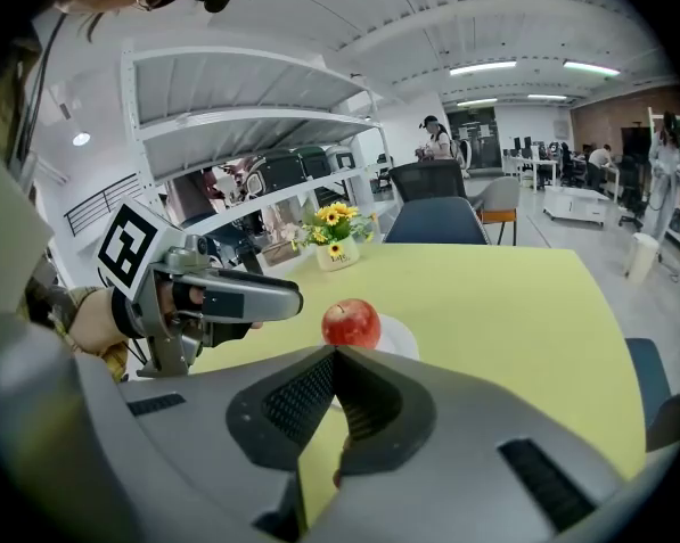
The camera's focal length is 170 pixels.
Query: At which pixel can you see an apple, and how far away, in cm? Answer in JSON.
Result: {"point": [351, 325], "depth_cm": 20.5}
